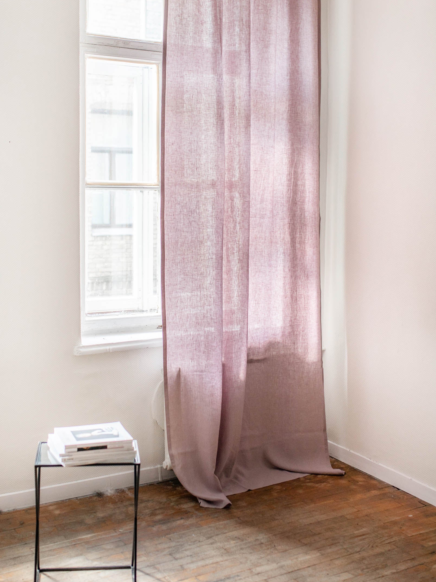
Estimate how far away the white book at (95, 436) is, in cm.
214.8
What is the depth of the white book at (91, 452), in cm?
211.3
